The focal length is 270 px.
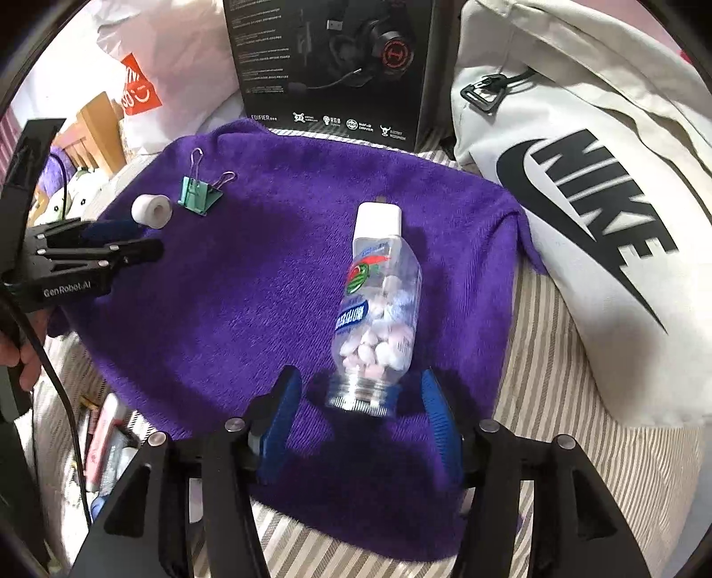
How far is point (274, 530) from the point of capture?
9.7 centimetres

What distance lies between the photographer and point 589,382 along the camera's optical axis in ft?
0.424

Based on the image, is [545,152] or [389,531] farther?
[545,152]

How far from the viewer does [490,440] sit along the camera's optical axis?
6.8 centimetres

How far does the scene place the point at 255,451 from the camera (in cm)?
6.8

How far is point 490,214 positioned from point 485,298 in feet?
0.189

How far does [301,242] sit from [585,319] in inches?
7.37

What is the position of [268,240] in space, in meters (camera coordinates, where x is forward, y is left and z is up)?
(0.173, 0.063, 0.042)

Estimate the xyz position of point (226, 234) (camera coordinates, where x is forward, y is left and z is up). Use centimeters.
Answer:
(17.8, 9.9, 5.0)

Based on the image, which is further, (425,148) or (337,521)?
(425,148)

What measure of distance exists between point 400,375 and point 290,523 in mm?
96

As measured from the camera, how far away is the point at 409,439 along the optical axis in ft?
0.385

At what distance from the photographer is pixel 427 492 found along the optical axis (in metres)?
0.104

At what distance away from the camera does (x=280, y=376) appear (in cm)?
10.5

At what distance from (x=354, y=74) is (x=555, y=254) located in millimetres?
215

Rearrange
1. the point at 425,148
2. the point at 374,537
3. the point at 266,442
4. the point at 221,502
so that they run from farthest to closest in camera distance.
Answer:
the point at 425,148
the point at 374,537
the point at 266,442
the point at 221,502

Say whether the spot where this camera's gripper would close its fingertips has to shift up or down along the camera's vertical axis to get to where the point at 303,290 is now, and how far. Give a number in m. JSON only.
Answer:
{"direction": "up", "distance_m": 0.044}

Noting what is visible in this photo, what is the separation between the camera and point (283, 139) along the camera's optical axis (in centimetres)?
18.4

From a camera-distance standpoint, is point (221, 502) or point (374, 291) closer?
point (221, 502)

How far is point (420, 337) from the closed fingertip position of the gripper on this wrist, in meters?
0.037

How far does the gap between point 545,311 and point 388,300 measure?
0.392ft

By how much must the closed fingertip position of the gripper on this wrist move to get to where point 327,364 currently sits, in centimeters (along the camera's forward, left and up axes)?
(0.7, 1.9, 0.5)

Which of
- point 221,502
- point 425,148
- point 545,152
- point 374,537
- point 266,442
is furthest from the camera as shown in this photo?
point 425,148

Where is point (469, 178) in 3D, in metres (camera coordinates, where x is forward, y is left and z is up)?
(0.157, -0.070, 0.081)

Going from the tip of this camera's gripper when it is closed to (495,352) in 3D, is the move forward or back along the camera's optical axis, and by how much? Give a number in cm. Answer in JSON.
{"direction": "back", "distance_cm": 2.2}

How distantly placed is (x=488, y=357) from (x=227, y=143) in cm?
26.0

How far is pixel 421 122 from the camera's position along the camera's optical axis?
203 millimetres
